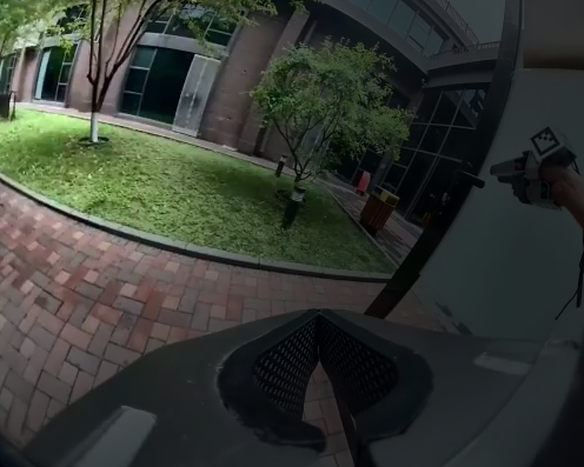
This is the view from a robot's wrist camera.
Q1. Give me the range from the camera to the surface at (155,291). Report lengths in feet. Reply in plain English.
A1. The camera sees the surface at (155,291) at a depth of 3.1 feet.

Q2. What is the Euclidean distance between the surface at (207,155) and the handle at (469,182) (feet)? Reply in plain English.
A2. The handle at (469,182) lies at a distance from the surface at (207,155) of about 14.2 feet.

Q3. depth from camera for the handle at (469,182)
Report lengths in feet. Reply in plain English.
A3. The camera is separated from the handle at (469,182) by 1.2 feet.

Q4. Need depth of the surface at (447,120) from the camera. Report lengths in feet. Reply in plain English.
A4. The camera's distance to the surface at (447,120) comes out to 11.8 feet.

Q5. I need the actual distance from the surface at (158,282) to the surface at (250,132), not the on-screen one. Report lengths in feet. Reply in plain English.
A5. The real-world distance between the surface at (158,282) and the surface at (250,132) is approximately 16.6 feet.

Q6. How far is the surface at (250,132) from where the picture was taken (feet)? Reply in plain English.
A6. The camera sees the surface at (250,132) at a depth of 15.7 feet.

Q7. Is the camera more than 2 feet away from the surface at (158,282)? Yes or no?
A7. yes

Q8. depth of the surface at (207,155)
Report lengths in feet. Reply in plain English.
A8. From where the picture was taken, the surface at (207,155) is about 11.7 feet away.

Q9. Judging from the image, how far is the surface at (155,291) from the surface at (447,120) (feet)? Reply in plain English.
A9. In the real scene, the surface at (155,291) and the surface at (447,120) are separated by 23.9 feet, point to point.

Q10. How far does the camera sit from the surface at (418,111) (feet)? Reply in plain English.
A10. The distance from the camera to the surface at (418,111) is 14.5 feet.

